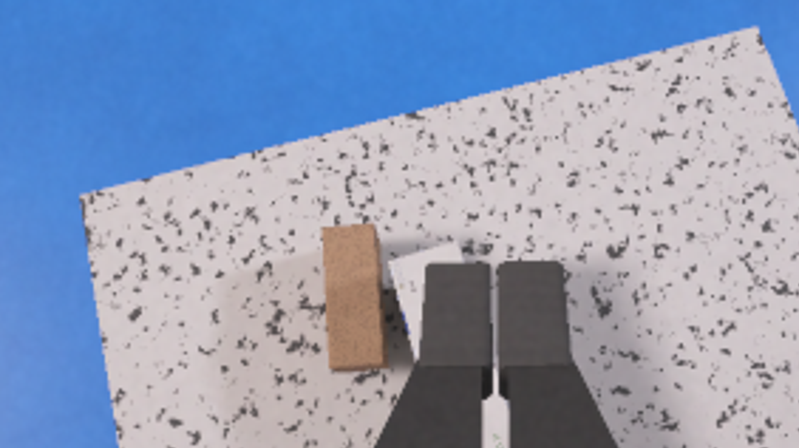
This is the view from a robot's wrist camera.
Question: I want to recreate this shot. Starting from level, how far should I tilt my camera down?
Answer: Around 78°.

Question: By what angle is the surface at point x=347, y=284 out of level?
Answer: Around 0°.

